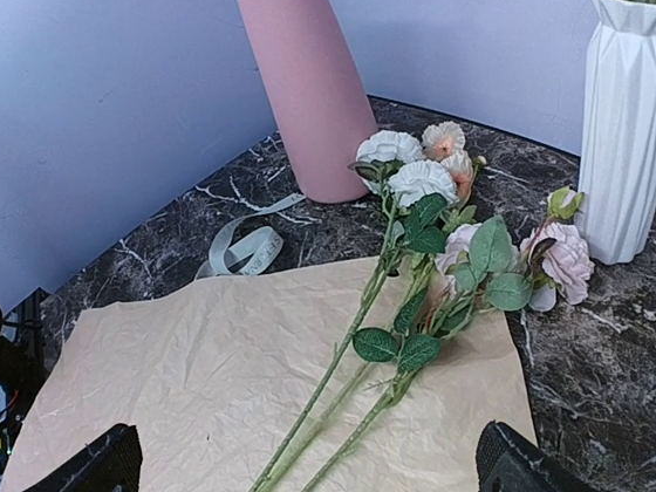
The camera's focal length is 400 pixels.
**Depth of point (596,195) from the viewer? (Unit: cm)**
Depth: 29.0 centimeters.

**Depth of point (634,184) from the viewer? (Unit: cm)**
Depth: 25.4 centimeters.

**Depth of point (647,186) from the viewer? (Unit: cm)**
Depth: 25.2 centimeters.

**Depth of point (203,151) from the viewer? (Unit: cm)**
Depth: 70.6 centimeters.

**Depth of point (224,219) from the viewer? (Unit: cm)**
Depth: 56.2 centimeters.

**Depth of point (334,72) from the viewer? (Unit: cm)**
Depth: 39.5 centimeters.

